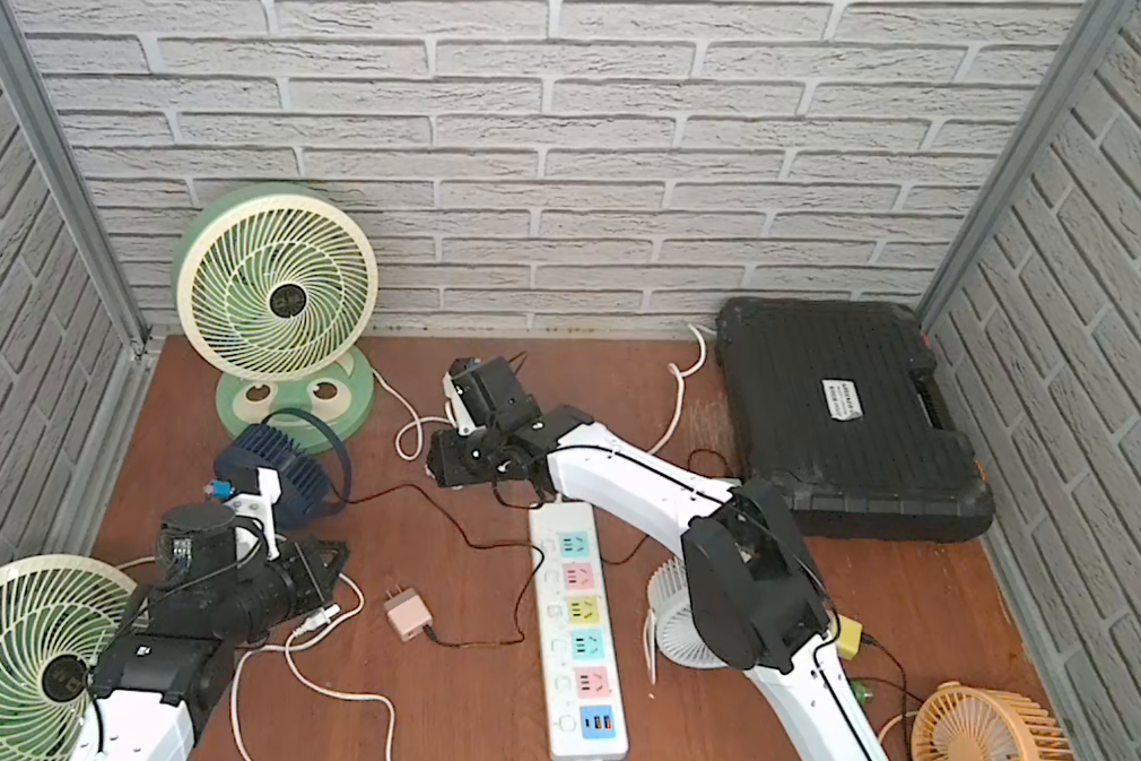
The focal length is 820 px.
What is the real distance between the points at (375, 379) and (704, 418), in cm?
46.3
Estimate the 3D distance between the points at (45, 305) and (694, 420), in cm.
86.2
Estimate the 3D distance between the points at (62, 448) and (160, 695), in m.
0.639
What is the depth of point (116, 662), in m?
0.577
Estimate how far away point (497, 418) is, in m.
0.821
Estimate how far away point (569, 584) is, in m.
0.941
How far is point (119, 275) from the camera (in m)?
1.165
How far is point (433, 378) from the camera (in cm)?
118.8
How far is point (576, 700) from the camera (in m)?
0.859
